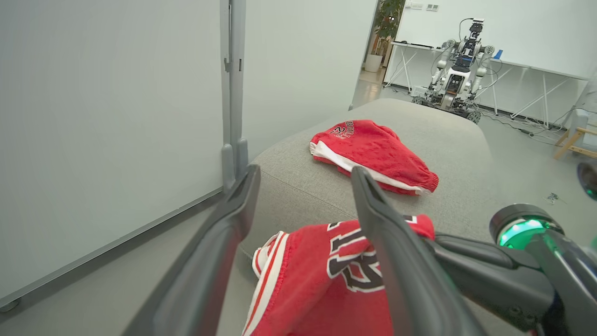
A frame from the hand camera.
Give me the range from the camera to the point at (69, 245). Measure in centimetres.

46.0 cm

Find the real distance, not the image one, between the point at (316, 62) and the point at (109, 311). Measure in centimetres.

102.9 cm

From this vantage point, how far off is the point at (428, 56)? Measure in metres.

3.240 m

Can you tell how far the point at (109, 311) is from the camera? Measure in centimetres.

46.8 cm

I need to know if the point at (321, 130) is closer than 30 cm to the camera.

no

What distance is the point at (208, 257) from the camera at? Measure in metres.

0.064 m

